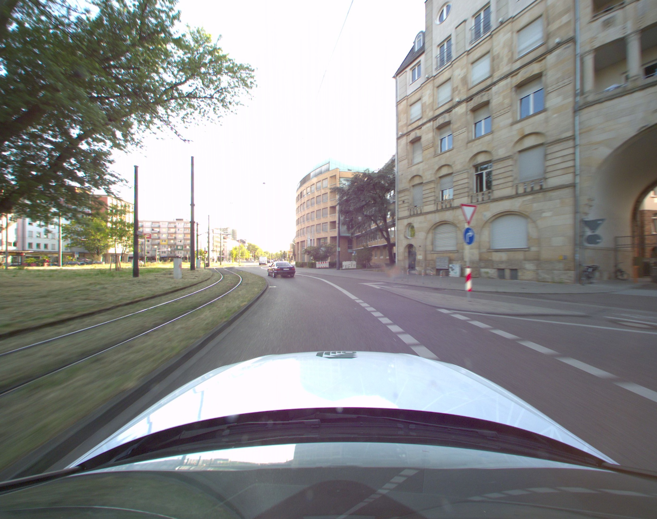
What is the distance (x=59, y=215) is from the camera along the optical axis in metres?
10.8

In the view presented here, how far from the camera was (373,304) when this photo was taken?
7.94 metres

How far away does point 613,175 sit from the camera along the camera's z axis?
15.2 m

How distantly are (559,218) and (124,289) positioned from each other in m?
22.1

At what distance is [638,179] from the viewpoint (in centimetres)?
1726

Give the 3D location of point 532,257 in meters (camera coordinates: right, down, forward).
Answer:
(12.47, -0.06, 15.40)

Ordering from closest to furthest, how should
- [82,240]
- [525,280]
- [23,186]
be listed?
[23,186]
[525,280]
[82,240]

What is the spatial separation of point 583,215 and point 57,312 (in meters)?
22.1

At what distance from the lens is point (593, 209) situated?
14.6m

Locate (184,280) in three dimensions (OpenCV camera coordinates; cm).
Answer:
(-893, 134, 1482)

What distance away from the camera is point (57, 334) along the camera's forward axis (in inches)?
194

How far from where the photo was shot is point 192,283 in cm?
1402

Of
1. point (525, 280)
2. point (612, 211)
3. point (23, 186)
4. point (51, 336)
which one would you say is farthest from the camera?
point (612, 211)

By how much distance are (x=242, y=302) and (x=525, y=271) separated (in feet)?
55.9

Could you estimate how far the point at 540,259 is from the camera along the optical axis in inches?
592

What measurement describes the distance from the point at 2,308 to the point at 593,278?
23783 millimetres

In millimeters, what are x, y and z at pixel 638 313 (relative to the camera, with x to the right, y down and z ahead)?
(8351, 1484, 6719)

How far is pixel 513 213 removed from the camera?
16529 mm

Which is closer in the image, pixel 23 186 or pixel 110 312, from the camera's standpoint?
pixel 110 312

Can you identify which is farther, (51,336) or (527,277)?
(527,277)

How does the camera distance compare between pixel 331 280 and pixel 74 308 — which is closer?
pixel 74 308

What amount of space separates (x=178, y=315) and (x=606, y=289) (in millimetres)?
17265

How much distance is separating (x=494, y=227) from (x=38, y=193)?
24.5 metres
